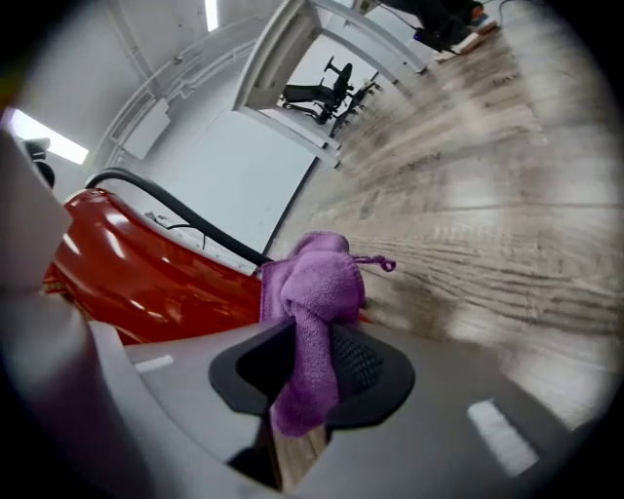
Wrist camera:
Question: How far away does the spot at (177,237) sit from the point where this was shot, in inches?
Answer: around 72in

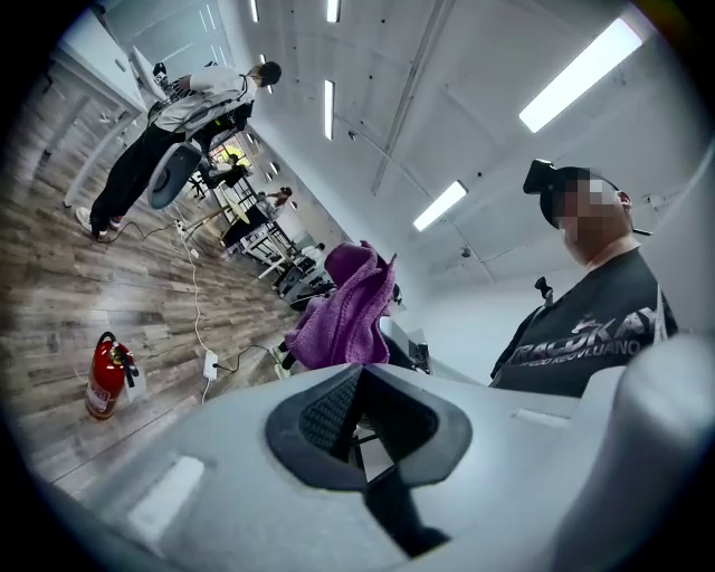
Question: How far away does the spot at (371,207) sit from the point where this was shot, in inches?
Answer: around 153in

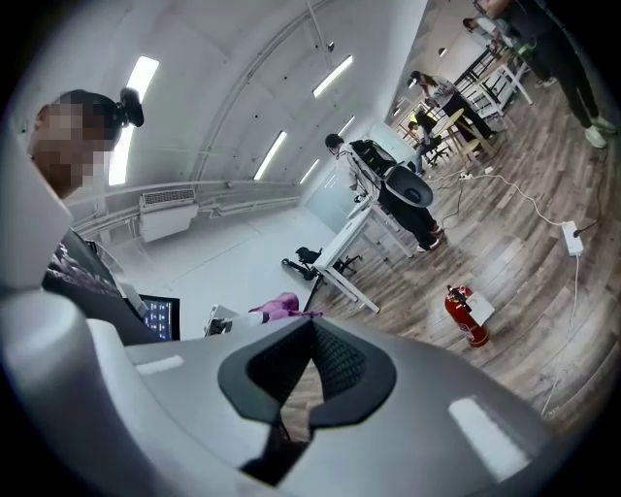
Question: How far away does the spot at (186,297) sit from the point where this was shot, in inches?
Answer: around 66in

